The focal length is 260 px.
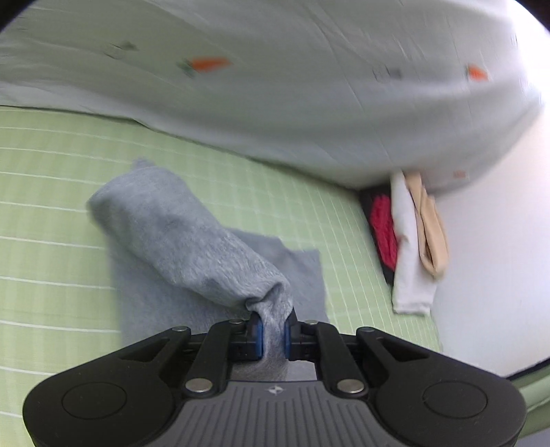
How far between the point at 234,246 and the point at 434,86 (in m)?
0.471

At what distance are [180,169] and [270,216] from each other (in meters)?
0.171

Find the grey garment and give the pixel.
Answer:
(193,241)

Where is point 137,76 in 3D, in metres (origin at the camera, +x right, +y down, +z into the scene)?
(-0.199, -0.257, 0.278)

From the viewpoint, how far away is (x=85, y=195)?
0.847 feet

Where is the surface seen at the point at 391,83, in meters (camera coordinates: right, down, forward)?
(0.202, -0.281, 0.333)

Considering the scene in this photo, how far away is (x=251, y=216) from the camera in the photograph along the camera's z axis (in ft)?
1.366

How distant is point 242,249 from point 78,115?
0.405 metres

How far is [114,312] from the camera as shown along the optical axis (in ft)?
0.745

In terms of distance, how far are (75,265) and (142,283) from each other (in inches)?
3.40

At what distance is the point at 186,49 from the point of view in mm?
254

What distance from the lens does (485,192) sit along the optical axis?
0.567 metres

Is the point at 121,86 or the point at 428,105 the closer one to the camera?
the point at 121,86

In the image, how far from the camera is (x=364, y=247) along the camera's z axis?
0.592m

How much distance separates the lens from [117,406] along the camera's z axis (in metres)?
0.046

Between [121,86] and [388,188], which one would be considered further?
[388,188]

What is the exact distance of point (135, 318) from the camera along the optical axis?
22.6 centimetres

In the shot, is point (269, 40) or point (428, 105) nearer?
point (269, 40)
